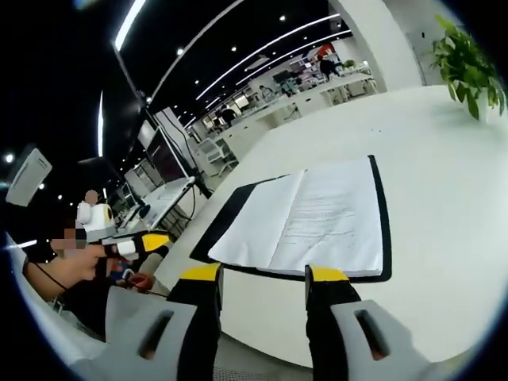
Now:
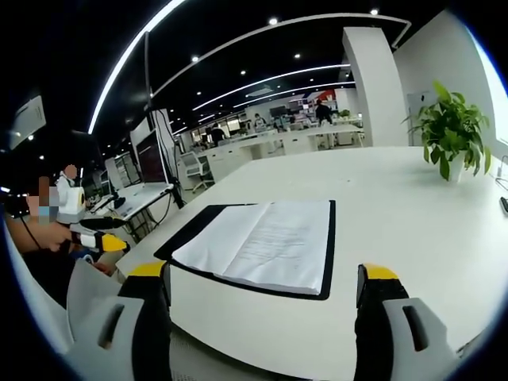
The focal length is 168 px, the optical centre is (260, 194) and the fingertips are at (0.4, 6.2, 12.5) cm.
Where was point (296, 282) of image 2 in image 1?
[355, 263]
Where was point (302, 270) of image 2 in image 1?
[359, 247]
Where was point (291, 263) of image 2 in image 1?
[345, 241]
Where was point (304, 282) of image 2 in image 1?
[364, 262]
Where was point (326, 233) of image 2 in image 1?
[375, 197]
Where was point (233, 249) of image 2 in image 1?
[275, 234]
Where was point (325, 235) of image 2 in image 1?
[375, 199]
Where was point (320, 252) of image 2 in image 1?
[374, 221]
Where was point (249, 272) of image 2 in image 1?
[298, 260]
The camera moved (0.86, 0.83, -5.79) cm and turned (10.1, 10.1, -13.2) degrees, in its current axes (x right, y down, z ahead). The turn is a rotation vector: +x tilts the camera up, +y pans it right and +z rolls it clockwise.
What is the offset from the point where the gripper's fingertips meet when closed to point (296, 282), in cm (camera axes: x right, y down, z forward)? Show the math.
Match in image 1: (355, 263)
Lens distortion: too large to triangulate
Estimated depth ≈ 24.2 cm
Right of the camera ≈ 5.8 cm
Down from the camera ≈ 14.3 cm
From the fingertips = (right, down, depth) - fingertips = (5.8, 14.3, 24.2) - (0.4, 6.2, 12.5) = (5.4, 8.1, 11.7) cm
Would the fingertips close on that exact spot? no
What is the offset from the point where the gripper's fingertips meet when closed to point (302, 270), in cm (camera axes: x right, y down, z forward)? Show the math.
Match in image 1: (359, 247)
Lens distortion: too large to triangulate
Estimated depth ≈ 26.2 cm
Right of the camera ≈ 7.1 cm
Down from the camera ≈ 13.1 cm
From the fingertips = (right, down, depth) - fingertips = (7.1, 13.1, 26.2) - (0.4, 6.2, 12.5) = (6.7, 6.9, 13.7) cm
Would the fingertips close on that exact spot? no
